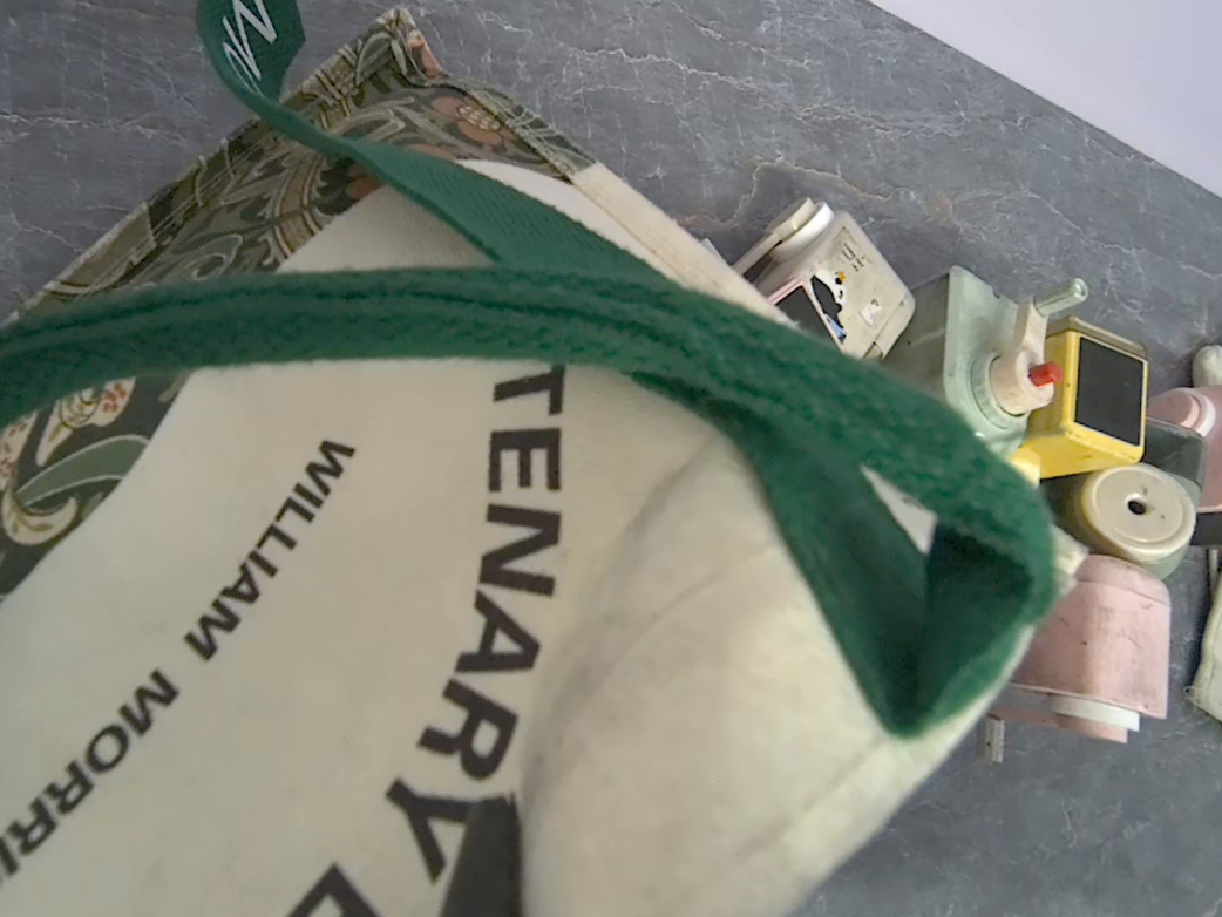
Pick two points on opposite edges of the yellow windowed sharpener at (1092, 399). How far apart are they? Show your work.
Real span: about 6.6 cm
Opposite edges: (1072, 474), (1111, 334)
Apparent span = sqrt((1111 - 1072)^2 + (474 - 334)^2) = 145 px
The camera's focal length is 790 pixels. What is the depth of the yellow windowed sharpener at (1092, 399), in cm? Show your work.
Depth = focal length * real span / apparent span = 790 * 6.6 / 145 = 36.0 cm
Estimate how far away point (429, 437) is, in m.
0.126
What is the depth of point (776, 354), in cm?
9.0
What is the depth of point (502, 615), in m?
0.104
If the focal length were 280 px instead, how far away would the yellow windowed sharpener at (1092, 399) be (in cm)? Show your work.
Depth = focal length * real span / apparent span = 280 * 6.6 / 145 = 12.7 cm
